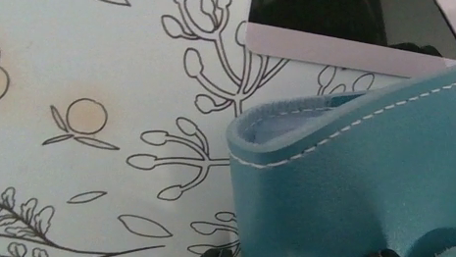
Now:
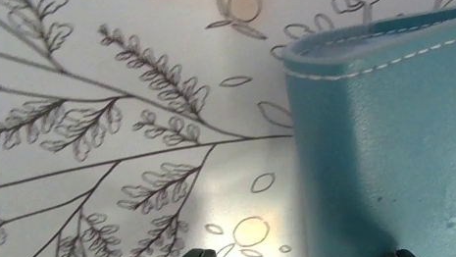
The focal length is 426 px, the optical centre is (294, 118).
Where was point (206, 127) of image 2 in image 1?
[56, 248]
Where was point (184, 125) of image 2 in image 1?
[28, 249]
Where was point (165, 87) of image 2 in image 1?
out of view
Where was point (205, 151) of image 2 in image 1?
out of view
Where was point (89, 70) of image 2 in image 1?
out of view
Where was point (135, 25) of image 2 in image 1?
out of view
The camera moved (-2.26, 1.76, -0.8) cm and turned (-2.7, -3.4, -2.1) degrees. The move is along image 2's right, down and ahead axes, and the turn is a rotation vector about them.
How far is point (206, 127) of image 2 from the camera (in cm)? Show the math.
In image 1: (56, 248)
Lens distortion: small
Corrected for the turn = (56, 248) rotated by (2.7, 3.4, 2.1) degrees = (87, 215)
Parallax in x = 87 - 206 = -119 px
Pixels from centre = 87 - 294 = -207 px
Depth = (focal length × move right - pixels from centre × move ahead) / parallax = (426 × (-2.26) - (-207) × (-0.8)) / (-119) = (-962.76 - 165.6) / (-119) = -1128.36 / (-119) = 9.5 cm
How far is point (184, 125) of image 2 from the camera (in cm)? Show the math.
In image 1: (28, 249)
Lens distortion: small
Corrected for the turn = (28, 249) rotated by (2.7, 3.4, 2.1) degrees = (61, 214)
Parallax in x = 61 - 184 = -123 px
Pixels from centre = 61 - 294 = -233 px
Depth = (focal length × move right - pixels from centre × move ahead) / parallax = (426 × (-2.26) - (-233) × (-0.8)) / (-123) = (-962.76 - 186.4) / (-123) = -1149.16 / (-123) = 9.3 cm
